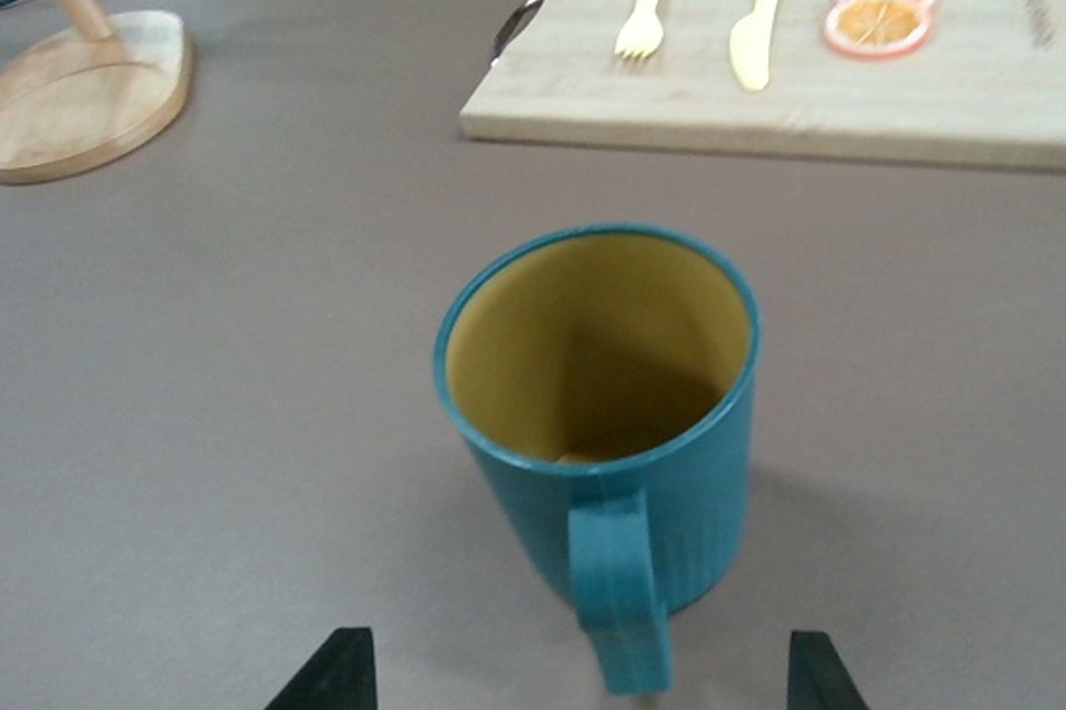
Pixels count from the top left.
**Question:** How wide is the ribbed teal mug at (594, 366) from the gripper's point of view?
**Answer:** 7.2cm.

**Question:** Looking at the picture, what's the actual width of the handle at (625, 619)?
**Answer:** 1.7cm.

**Question:** How long is the ribbed teal mug at (594, 366) from one end to the other?
**Answer:** 11.6cm.

